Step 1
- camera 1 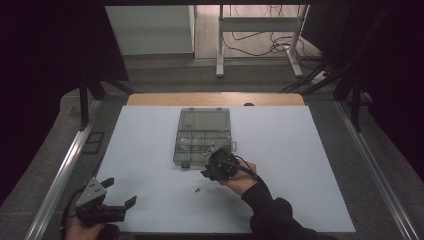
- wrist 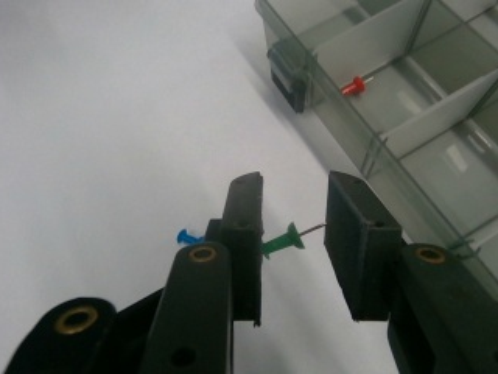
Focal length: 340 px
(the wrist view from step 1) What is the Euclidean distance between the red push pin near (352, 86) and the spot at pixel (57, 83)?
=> As the crow flies, the red push pin near (352, 86) to the spot at pixel (57, 83) is 6.9 inches.
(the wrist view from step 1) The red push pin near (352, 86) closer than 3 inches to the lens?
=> no
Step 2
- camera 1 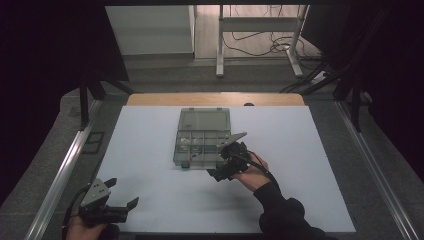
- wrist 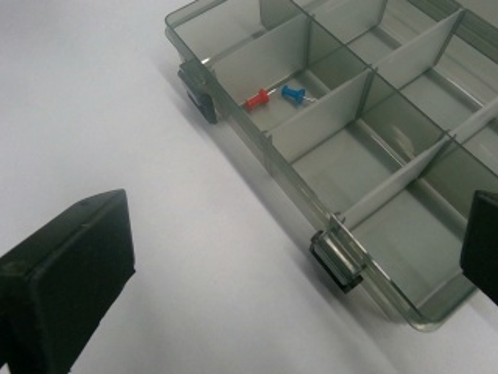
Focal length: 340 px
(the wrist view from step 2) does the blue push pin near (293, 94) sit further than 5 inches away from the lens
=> yes
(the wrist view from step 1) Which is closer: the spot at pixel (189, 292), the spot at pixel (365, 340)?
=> In the depth comparison of the spot at pixel (189, 292) and the spot at pixel (365, 340), the closer one is the spot at pixel (189, 292).
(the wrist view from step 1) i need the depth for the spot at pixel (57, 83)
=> In camera coordinates, the spot at pixel (57, 83) has a depth of 8.3 inches.
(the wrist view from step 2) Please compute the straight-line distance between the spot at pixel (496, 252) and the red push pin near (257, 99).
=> The straight-line distance between the spot at pixel (496, 252) and the red push pin near (257, 99) is 5.9 inches.
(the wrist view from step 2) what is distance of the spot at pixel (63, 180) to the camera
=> The spot at pixel (63, 180) is at a depth of 7.8 inches.
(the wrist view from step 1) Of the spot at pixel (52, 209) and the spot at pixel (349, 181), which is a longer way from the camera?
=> Out of the spot at pixel (52, 209) and the spot at pixel (349, 181), the one further from the camera is the spot at pixel (52, 209).
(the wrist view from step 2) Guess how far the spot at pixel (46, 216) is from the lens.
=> The photo places the spot at pixel (46, 216) at a depth of 7.5 inches.
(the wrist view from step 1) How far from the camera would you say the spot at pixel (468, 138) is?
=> The estimated depth of the spot at pixel (468, 138) from the camera is 6.3 inches.
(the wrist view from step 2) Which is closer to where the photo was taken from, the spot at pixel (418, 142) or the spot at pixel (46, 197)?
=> From the camera's viewpoint, the closer of the spot at pixel (418, 142) and the spot at pixel (46, 197) is the spot at pixel (418, 142).
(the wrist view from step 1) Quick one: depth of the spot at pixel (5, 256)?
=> By my estimate, the spot at pixel (5, 256) is 6.9 inches from the camera.
